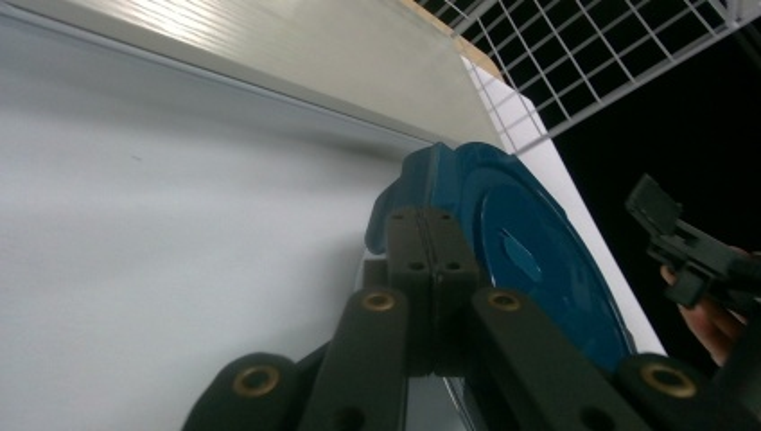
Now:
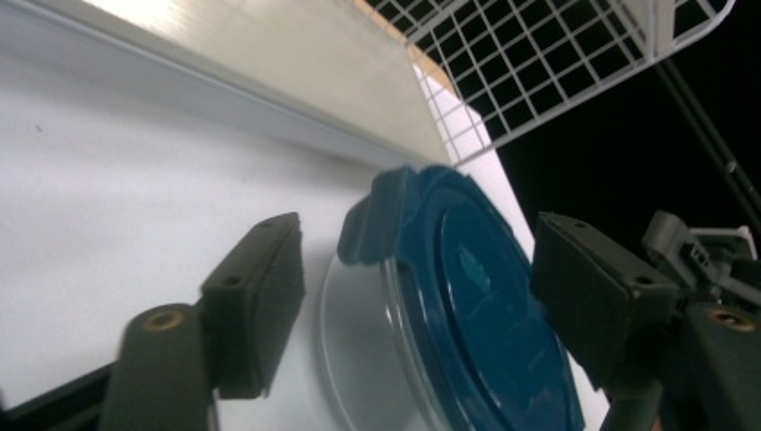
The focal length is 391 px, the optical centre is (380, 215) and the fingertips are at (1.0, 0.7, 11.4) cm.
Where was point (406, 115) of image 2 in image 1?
[457, 108]
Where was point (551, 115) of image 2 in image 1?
[616, 97]
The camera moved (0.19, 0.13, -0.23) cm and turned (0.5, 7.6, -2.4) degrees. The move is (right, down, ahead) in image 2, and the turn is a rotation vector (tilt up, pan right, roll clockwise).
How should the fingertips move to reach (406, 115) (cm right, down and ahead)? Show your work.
In image 1: (457, 108)
Lens distortion: small
Without the rotation = (457, 108) rotated by (-0.5, -7.6, 2.4) degrees = (408, 116)
Disparity in x = 408 - 406 = 2 px, too small to triangulate
Depth by eye ~ 33.3 cm
Right of the camera = (x - centre x) * depth / focal length = (406 - 380) * 33.3 / 391 = 2.2 cm
Down from the camera = (y - centre y) * depth / focal length = (115 - 215) * 33.3 / 391 = -8.5 cm
From the fingertips = (right, down, depth) - fingertips = (2.2, -8.5, 33.3) - (1.0, 0.7, 11.4) = (1.2, -9.2, 21.9) cm
If I closed now, would that point be between the fingertips? no
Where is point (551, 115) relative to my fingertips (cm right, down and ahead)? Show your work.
In image 1: (616, 97)
Lens distortion: small
Without the rotation = (616, 97) rotated by (-0.5, -7.6, 2.4) degrees = (554, 117)
Disparity in x = 554 - 551 = 3 px, too small to triangulate
Depth by eye ~ 32.7 cm
Right of the camera = (x - centre x) * depth / focal length = (551 - 380) * 32.7 / 391 = 14.3 cm
Down from the camera = (y - centre y) * depth / focal length = (115 - 215) * 32.7 / 391 = -8.4 cm
From the fingertips = (right, down, depth) - fingertips = (14.3, -8.4, 32.7) - (1.0, 0.7, 11.4) = (13.3, -9.1, 21.3) cm
If I closed now, would that point be between the fingertips? no
